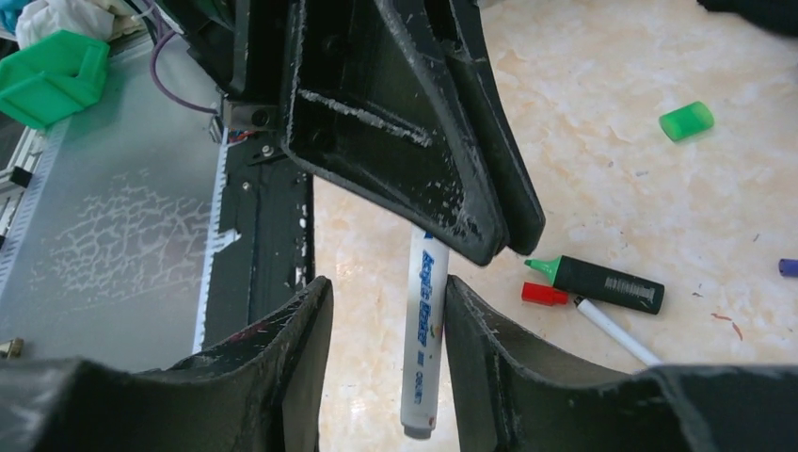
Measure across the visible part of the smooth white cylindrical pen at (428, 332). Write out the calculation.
True size ~ 1.2 cm
Edges: (405, 331), (441, 334)
Apparent size = sqrt((441 - 405)**2 + (334 - 331)**2) = 36 px
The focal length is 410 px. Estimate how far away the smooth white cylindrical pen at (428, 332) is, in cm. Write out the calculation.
Depth = focal length * true size / apparent size = 410 * 1.2 / 36 = 13.7 cm
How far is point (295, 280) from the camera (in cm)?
41.0
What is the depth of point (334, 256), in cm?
40.9
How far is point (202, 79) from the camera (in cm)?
63.1
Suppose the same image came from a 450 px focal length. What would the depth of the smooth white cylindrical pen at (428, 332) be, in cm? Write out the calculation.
Depth = focal length * true size / apparent size = 450 * 1.2 / 36 = 15.0 cm
